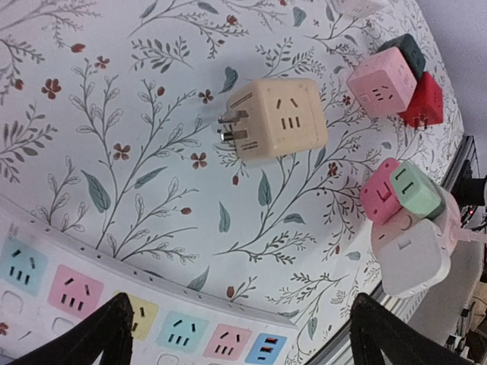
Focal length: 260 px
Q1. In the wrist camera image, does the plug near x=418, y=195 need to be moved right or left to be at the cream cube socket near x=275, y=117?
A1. Left.

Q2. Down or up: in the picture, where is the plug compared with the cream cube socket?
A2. Down.

